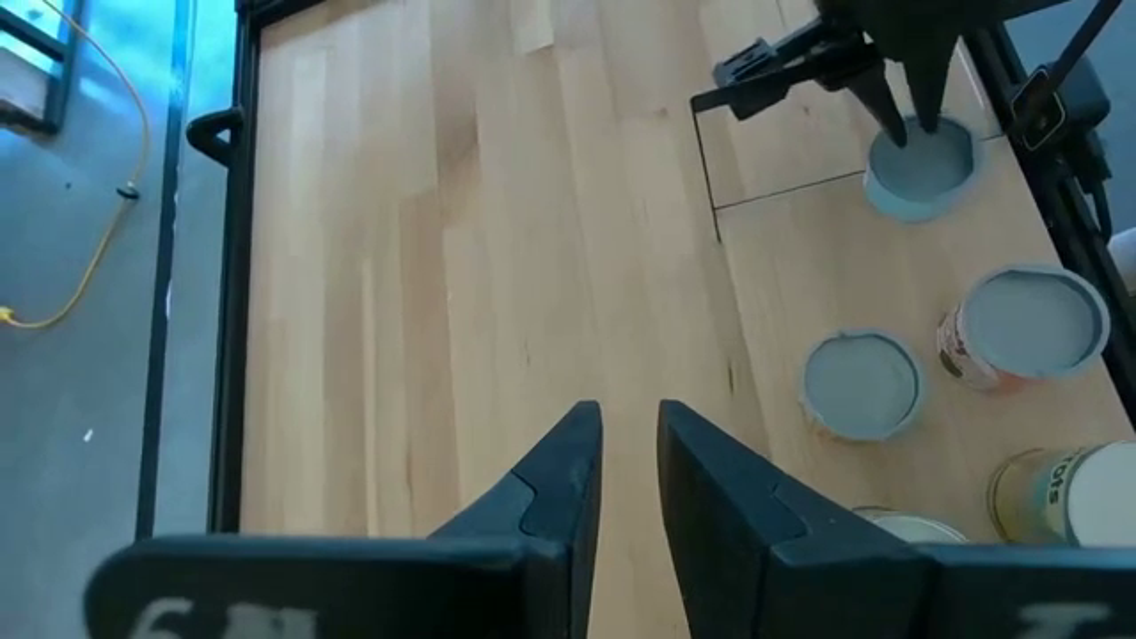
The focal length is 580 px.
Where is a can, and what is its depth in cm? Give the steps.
Location: (1023, 334)
Opposite edges: (1006, 269), (1035, 380)
Size in pixels = sqrt((1035 - 1006)^2 + (380 - 269)^2) = 115 px
True size ≈ 6.3 cm
Distance from the camera = focal length * true size / size in pixels = 580 * 6.3 / 115 = 31.8 cm
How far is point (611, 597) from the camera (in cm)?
43.2
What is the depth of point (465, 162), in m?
0.580
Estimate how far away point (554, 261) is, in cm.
51.9
